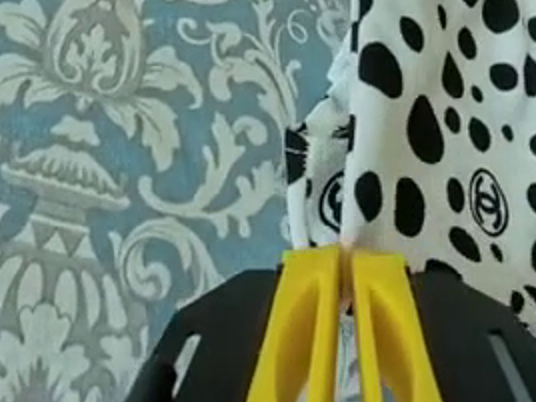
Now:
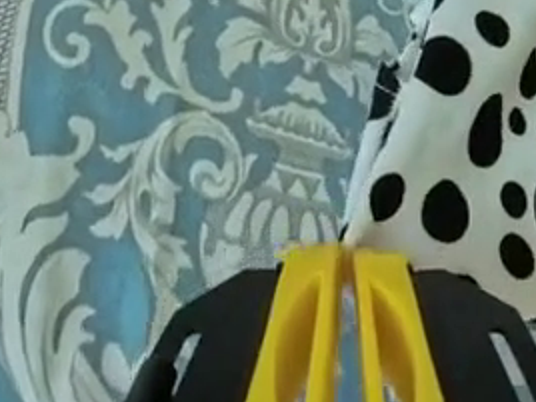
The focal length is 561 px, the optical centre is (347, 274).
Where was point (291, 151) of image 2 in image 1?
[51, 199]
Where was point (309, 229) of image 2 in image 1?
[66, 288]
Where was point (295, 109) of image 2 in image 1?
[60, 152]
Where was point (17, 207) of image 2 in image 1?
out of view
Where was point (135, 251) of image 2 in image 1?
out of view
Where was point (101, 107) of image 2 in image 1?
out of view
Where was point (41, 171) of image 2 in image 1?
out of view
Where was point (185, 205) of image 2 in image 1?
out of view
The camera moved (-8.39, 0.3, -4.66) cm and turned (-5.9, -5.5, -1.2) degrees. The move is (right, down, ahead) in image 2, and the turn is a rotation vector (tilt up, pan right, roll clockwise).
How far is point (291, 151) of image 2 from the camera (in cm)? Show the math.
In image 1: (51, 199)
Lens distortion: too large to triangulate
Estimated depth: about 29.3 cm
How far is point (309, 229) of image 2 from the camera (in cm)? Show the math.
In image 1: (66, 288)
Lens distortion: too large to triangulate
Estimated depth: about 29.3 cm
